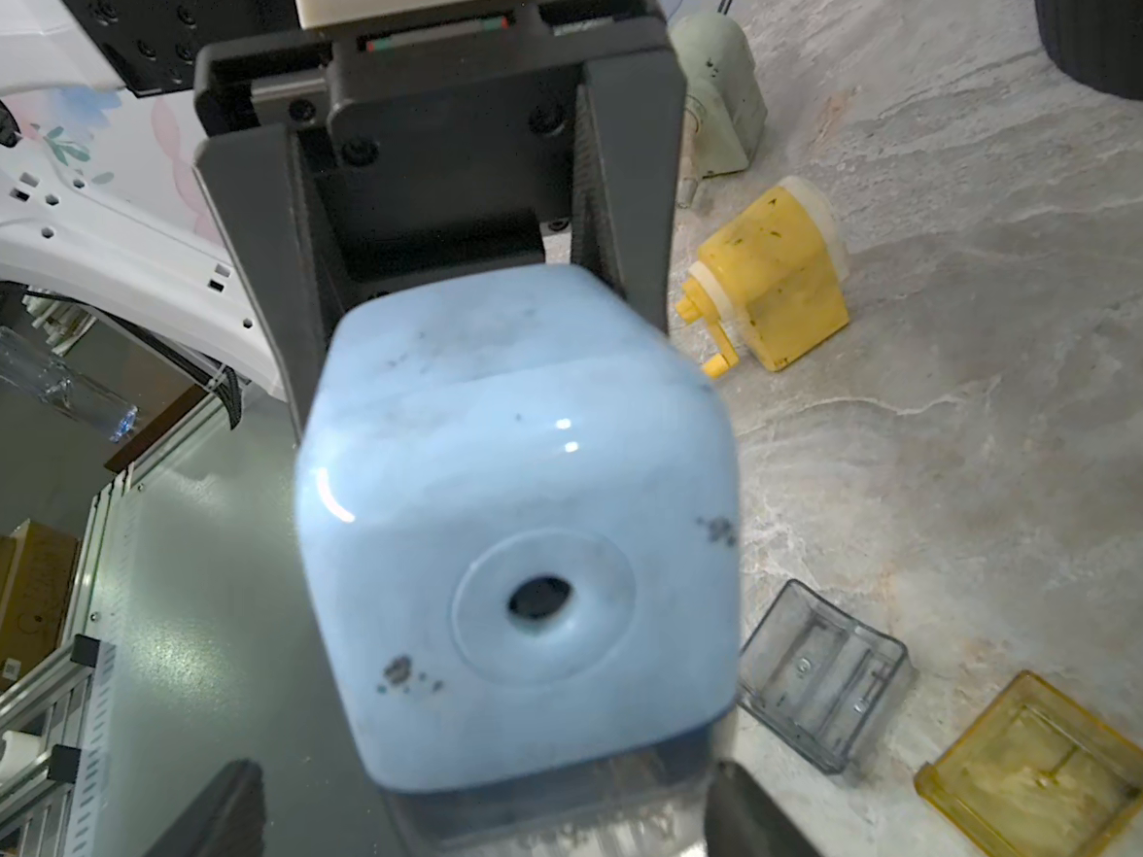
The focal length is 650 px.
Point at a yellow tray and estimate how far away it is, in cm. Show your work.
Pixel: (1043, 780)
Edge pixels: (982, 848), (1100, 722)
Span in the image = √((1100 − 982)² + (848 − 722)²) = 173 px
Physical span ≈ 6.2 cm
Distance from the camera = focal length × physical span ÷ span in the image = 650 × 6.2 ÷ 173 = 23.3 cm
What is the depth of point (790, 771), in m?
0.293
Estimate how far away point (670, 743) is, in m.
0.082
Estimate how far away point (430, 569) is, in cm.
6.8
